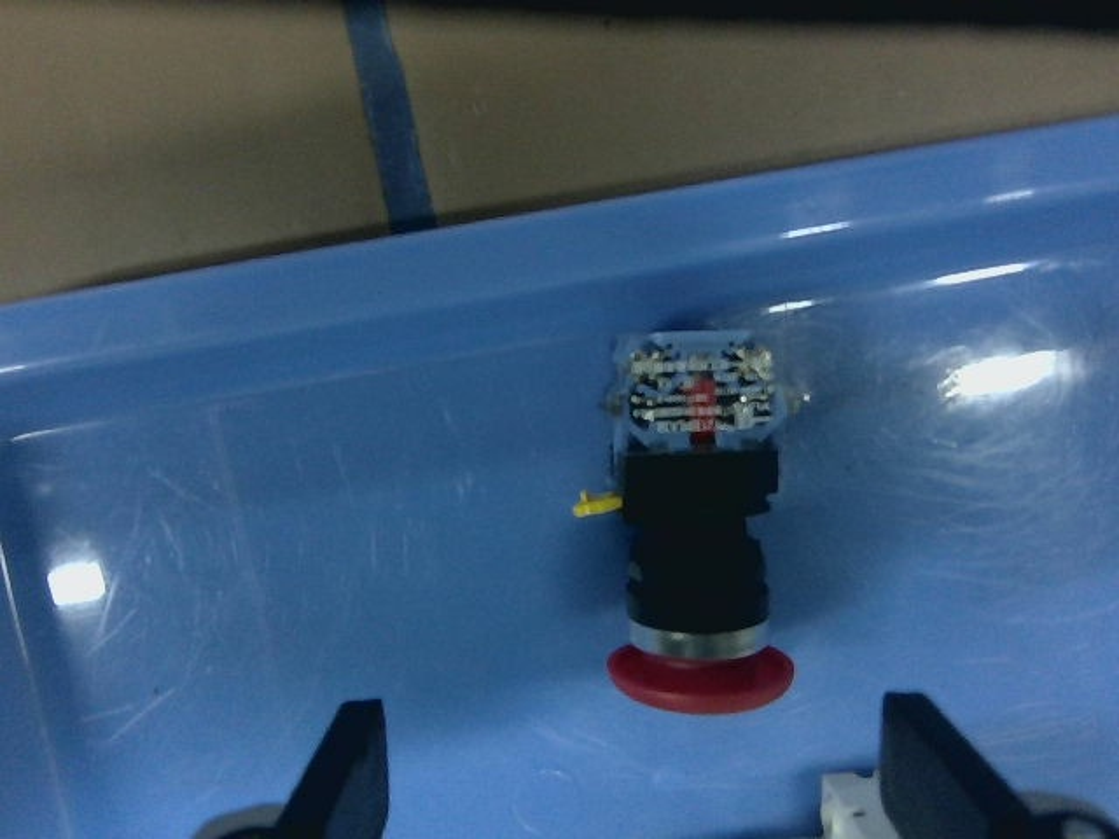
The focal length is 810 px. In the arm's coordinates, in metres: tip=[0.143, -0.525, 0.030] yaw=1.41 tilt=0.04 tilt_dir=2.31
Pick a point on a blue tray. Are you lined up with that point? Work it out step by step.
Blue tray: pixel (312, 464)
Going straight down, the gripper lands at: (622, 690)
Gap right in the image ~ -0.069 m
Gap up in the image ~ 0.048 m
Image right, in the arm's axes = (cos(yaw), sin(yaw)) = (cos(1.41), sin(1.41)) = (0.160, 0.987)
Image up, in the arm's axes = (-sin(yaw), cos(yaw)) = (-0.987, 0.160)
Move = gap right * image right + gap up * image up = -0.069 * (0.160, 0.987) + 0.048 * (-0.987, 0.160) = (-0.058, -0.060) m
Target = tip + move = (0.143, -0.525) + (-0.058, -0.060) = (0.085, -0.585) m
Distance to move = sqrt((-0.058)**2 + (-0.060)**2) = 0.083 m
Lined up (within 0.02 m)? 0.083 >= 0.02, so no
